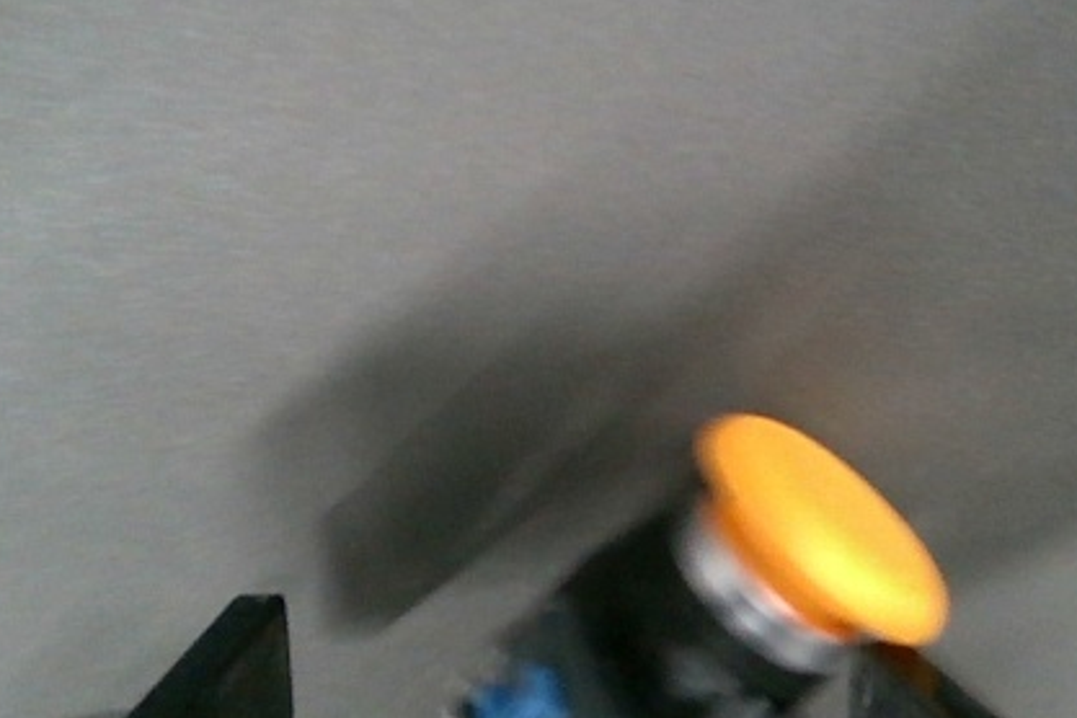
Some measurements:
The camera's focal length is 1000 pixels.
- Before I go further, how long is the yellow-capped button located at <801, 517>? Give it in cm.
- ~3.8 cm.
